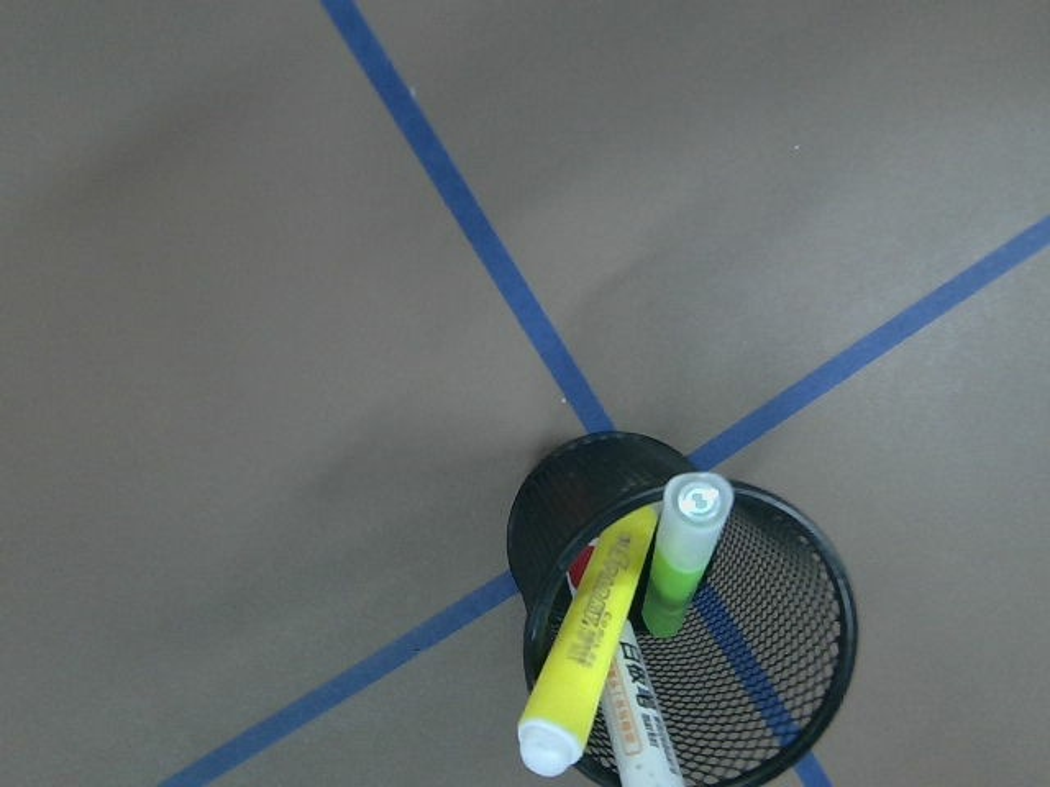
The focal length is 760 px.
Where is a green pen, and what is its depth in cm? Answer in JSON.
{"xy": [698, 499], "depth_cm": 18.4}
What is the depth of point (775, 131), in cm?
28.0
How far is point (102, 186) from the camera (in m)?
0.260
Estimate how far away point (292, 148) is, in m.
0.264
